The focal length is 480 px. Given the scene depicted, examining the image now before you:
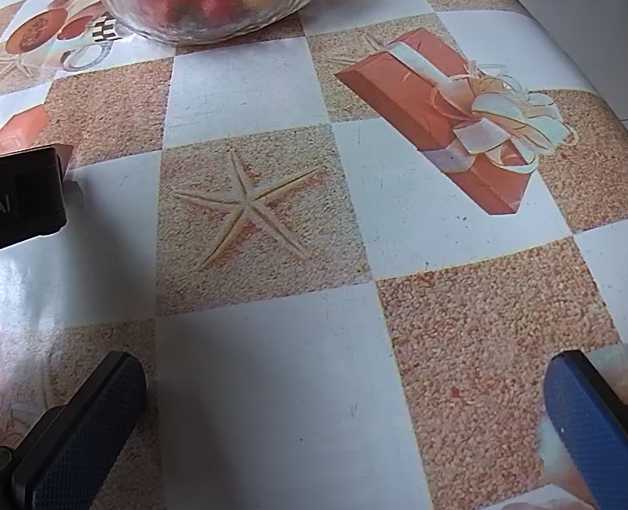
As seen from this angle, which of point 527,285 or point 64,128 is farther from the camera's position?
point 64,128

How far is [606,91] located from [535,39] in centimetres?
118.2

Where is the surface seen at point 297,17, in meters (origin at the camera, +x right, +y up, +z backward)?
(-0.009, 0.117, -0.214)

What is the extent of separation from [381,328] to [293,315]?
0.078 ft

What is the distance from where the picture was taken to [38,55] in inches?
8.38

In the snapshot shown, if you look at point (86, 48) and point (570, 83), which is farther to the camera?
point (86, 48)

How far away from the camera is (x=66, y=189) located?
0.157 meters

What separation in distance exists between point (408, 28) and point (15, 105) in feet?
0.631

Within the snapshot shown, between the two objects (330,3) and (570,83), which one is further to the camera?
(330,3)

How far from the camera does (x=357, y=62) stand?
0.188 meters

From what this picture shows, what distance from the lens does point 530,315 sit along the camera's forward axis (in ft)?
0.394

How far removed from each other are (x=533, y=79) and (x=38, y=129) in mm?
212

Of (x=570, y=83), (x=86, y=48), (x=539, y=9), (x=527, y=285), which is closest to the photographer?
(x=527, y=285)

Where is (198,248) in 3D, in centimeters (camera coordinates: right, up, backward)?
(-3.5, 0.2, -14.0)

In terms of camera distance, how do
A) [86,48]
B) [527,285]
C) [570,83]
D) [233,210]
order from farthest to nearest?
[86,48] → [570,83] → [233,210] → [527,285]

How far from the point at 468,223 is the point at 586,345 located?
52 millimetres

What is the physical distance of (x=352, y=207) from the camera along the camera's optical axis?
0.145m

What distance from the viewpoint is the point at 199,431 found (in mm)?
110

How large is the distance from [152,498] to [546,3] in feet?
5.774

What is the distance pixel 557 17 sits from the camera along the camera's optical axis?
128.5cm

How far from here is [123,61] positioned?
201 mm

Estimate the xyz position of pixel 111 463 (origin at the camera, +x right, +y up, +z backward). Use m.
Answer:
(-0.046, -0.047, -0.092)

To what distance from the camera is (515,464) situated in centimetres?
10.0
